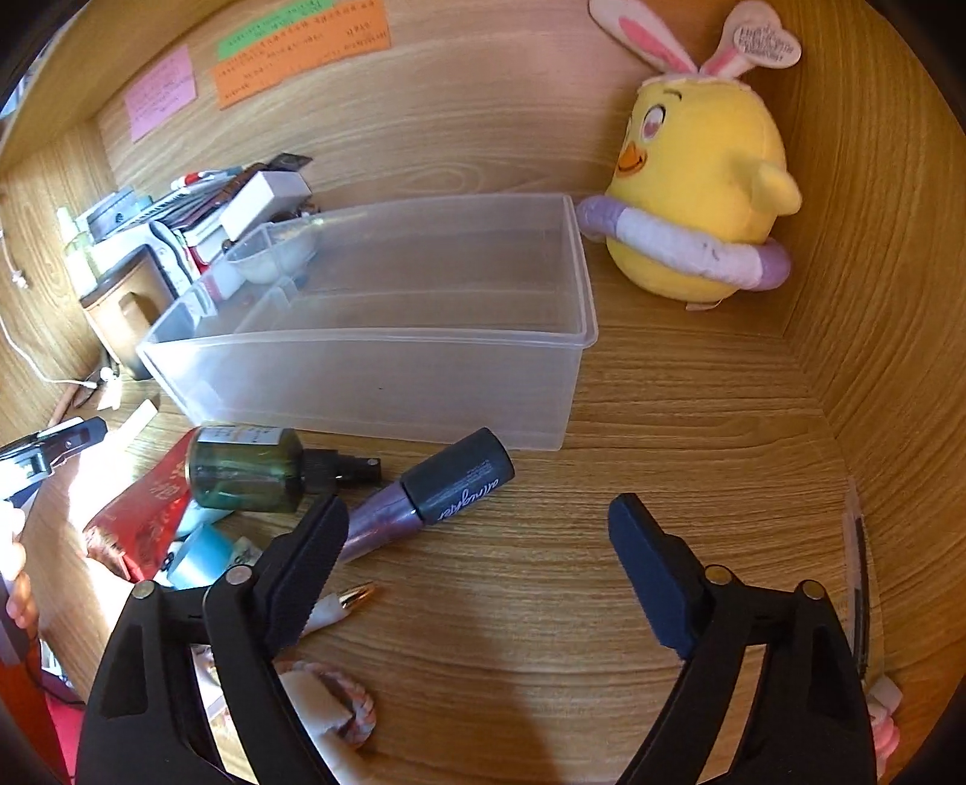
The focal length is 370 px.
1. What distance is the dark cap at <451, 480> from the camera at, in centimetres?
14.8 centimetres
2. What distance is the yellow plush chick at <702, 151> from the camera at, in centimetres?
14.9 centimetres
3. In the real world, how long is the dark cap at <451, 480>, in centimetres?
4.3 centimetres
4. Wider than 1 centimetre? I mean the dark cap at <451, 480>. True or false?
true
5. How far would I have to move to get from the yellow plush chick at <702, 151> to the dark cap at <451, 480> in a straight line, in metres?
0.224 metres
